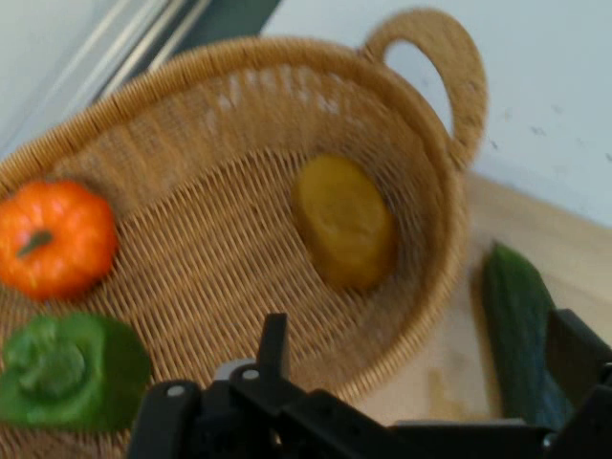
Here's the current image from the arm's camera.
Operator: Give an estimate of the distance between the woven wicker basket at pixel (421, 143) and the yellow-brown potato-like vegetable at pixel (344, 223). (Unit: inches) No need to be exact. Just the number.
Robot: 3
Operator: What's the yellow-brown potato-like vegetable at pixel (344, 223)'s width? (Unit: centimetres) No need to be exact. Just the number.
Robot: 6
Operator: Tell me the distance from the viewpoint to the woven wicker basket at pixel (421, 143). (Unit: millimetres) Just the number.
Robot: 353
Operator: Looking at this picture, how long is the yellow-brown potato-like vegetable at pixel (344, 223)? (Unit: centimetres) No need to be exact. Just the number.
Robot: 9
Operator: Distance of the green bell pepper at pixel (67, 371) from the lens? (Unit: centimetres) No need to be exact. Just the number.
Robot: 32
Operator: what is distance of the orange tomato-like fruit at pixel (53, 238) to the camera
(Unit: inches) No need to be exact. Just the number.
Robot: 15
